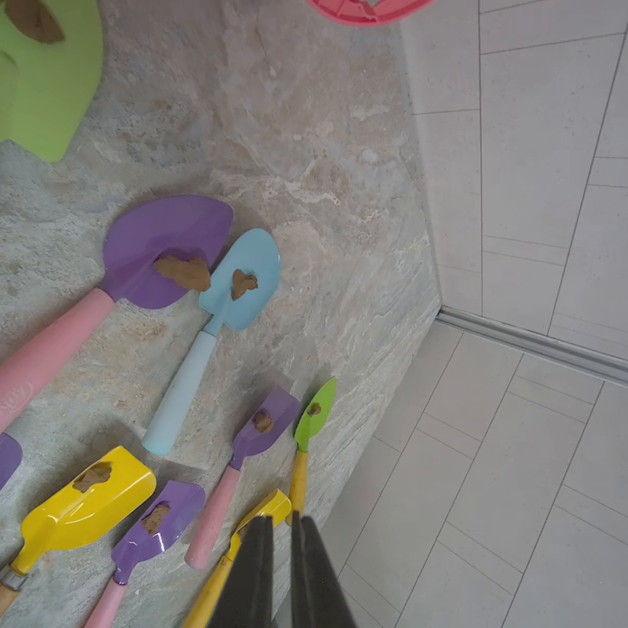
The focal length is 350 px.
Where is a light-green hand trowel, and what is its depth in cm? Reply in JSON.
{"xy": [18, 86], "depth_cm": 17.5}
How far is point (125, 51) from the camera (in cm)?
20.5
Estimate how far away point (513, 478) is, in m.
0.640
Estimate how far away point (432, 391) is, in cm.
76.6
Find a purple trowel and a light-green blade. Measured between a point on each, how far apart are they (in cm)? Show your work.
Purple trowel: at (269, 422), depth ≈ 40.8 cm
Light-green blade: at (311, 422), depth ≈ 50.2 cm
Difference in the image plane ≈ 6.0 cm
Depth difference = 50.2 − 40.8 = 9.4 cm
Distance = √(difference in the image plane² + depth difference²) = √(6.0² + 9.4²) = 11.2 cm
